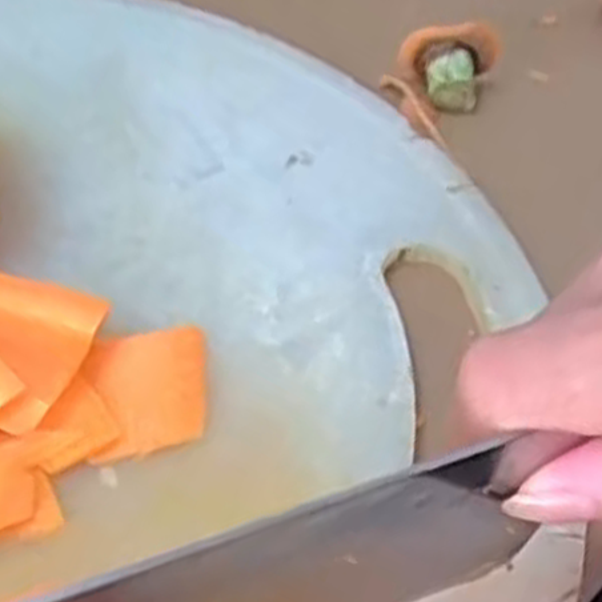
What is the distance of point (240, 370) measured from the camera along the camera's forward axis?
0.287 m

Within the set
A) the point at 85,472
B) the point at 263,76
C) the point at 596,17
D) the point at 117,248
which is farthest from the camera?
the point at 596,17

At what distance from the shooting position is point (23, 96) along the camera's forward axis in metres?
0.357

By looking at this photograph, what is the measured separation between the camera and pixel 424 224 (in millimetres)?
326

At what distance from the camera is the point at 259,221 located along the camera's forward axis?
0.326 meters

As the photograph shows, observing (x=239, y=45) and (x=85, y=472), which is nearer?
(x=85, y=472)

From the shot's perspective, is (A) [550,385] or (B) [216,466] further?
(B) [216,466]

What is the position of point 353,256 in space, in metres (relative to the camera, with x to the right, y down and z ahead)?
(0.016, -0.013, 0.318)

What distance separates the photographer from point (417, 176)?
0.342 m

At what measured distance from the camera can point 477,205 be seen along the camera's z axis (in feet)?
1.100

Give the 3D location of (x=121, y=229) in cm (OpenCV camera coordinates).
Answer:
(-5.4, -2.1, 32.0)

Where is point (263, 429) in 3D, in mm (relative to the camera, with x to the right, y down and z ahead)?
(-10, 34, 278)

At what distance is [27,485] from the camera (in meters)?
0.253

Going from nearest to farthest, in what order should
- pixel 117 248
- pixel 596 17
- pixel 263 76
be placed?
pixel 117 248 < pixel 263 76 < pixel 596 17

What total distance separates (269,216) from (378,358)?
64 millimetres

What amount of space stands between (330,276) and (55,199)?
8.8cm

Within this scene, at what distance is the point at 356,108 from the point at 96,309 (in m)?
0.128

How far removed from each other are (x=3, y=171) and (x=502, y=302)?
0.519 ft

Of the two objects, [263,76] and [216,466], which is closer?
[216,466]

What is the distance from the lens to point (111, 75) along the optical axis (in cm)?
36.6

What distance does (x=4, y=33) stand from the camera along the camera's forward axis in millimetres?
375

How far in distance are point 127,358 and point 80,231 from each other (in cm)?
5.5

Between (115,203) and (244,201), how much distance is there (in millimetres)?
40
